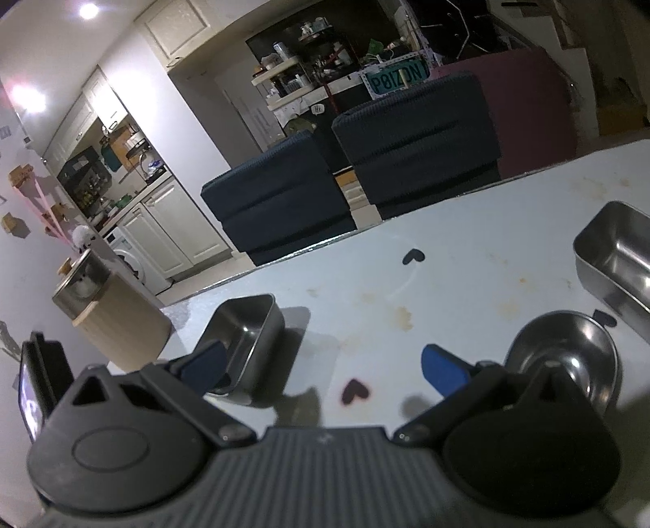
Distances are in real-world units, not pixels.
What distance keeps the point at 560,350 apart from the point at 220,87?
2.478 m

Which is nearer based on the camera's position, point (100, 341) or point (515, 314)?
point (515, 314)

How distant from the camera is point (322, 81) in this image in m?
1.537

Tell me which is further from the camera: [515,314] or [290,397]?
[290,397]

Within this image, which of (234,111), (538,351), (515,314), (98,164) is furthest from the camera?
(98,164)

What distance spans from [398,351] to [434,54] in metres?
1.648

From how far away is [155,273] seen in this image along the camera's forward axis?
2637mm

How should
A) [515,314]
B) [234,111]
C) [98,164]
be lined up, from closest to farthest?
[515,314] → [234,111] → [98,164]

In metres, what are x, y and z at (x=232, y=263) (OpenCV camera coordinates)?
(-0.764, -0.126, 2.383)

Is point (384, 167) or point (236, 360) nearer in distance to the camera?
point (236, 360)

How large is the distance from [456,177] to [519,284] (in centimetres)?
53.1

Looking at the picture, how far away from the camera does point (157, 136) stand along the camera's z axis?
170.8 centimetres

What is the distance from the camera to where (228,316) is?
0.385m

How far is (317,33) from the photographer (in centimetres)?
132.4

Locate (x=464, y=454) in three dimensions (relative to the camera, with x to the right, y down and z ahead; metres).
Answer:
(0.026, 0.034, 0.046)

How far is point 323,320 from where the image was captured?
0.344 meters

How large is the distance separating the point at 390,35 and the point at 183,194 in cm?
188.1

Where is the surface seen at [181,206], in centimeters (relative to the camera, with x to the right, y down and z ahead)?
(-116.3, -58.0, 218.4)

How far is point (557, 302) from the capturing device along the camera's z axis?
212mm

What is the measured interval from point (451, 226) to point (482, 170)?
1.478 feet

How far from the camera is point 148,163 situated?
2171 mm

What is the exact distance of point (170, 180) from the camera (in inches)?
80.35

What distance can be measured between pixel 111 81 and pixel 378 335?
7.853ft
